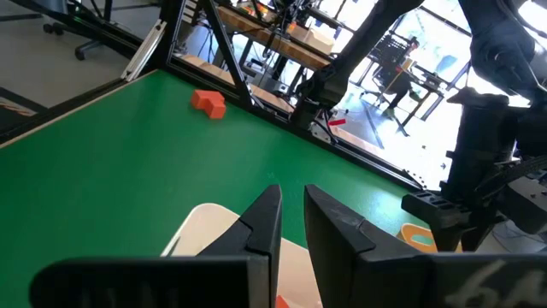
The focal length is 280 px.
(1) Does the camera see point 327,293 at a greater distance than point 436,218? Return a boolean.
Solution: False
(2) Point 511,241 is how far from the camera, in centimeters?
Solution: Around 268.2 centimetres.
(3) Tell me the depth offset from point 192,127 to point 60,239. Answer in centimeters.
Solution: Around -24.0 centimetres.
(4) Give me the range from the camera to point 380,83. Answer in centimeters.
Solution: Around 390.2 centimetres.
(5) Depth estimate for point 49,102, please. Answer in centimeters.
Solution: Around 158.0 centimetres.
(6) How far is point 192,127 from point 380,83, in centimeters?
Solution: Around 389.8 centimetres.
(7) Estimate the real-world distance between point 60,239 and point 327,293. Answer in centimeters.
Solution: Around 29.1 centimetres.
